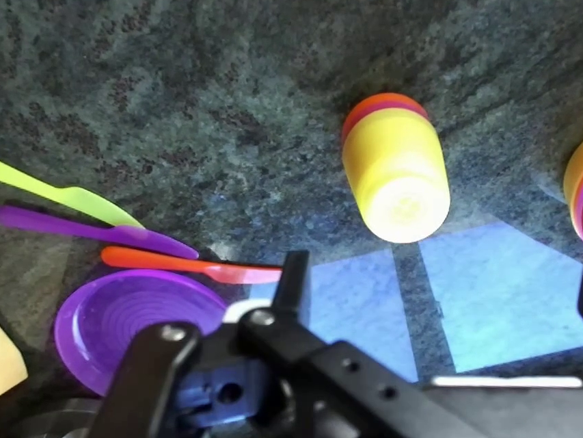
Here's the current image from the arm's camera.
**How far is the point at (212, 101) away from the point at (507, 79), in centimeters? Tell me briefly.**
About 23.7 cm.

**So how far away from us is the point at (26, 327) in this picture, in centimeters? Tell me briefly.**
Approximately 54.8 cm.

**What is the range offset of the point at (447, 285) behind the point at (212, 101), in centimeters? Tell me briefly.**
8.0 cm more distance.

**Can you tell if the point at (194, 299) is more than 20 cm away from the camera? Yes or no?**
yes

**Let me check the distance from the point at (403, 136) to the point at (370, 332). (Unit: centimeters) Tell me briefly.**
26.9 cm or so.

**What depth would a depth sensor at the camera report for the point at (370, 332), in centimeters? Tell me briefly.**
The depth is 53.0 cm.

